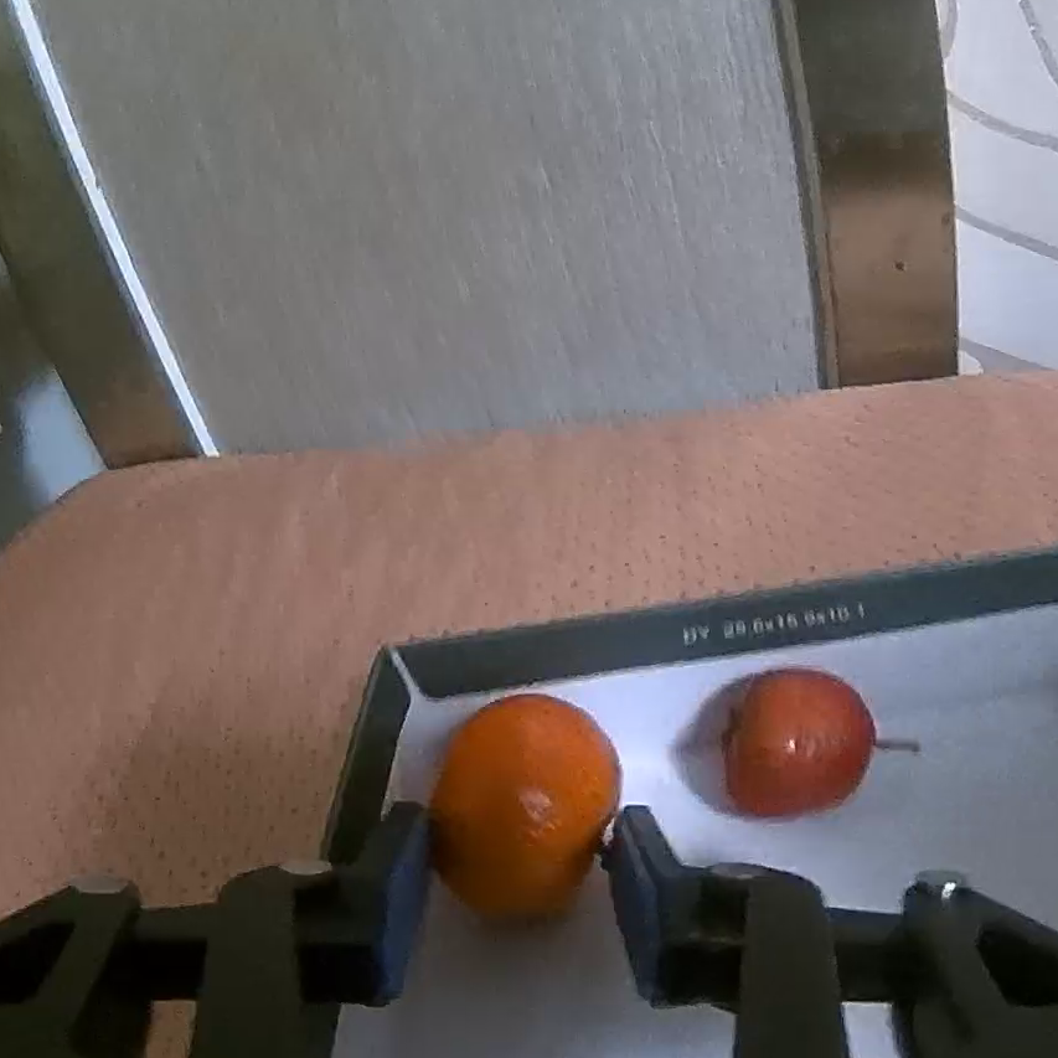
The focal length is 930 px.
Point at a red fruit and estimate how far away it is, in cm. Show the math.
Location: (804, 732)
Endpoints: (723, 742), (875, 742)
Size in pixels = 875 - 723 = 152 px
Actual size ≈ 3.0 cm
Distance = focal length · actual size / size in pixels = 930 · 3.0 / 152 = 18.4 cm
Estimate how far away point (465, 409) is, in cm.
39.5
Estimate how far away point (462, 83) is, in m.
0.301
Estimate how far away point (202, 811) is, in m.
0.229
